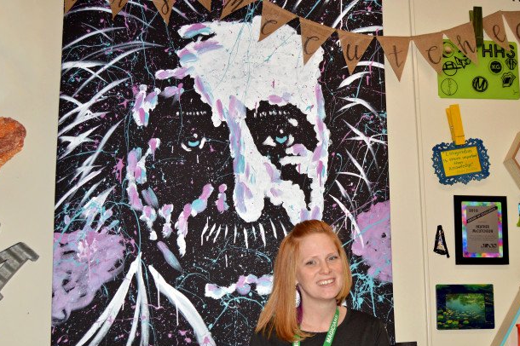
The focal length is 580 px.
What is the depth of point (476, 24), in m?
2.56
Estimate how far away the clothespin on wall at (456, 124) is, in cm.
255.9
